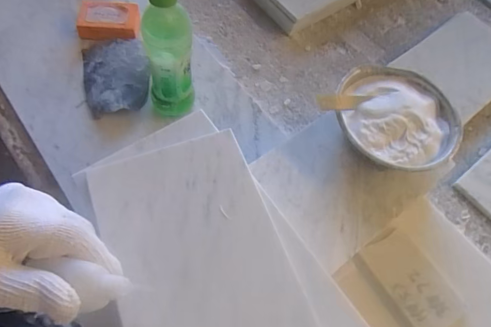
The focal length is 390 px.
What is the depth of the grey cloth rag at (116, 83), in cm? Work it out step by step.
Endpoints: (117, 40), (117, 113)
True size ≈ 11.0 cm
Apparent size = 113 - 40 = 73 px
Depth = focal length × true size / apparent size = 390 × 11.0 / 73 = 58.8 cm
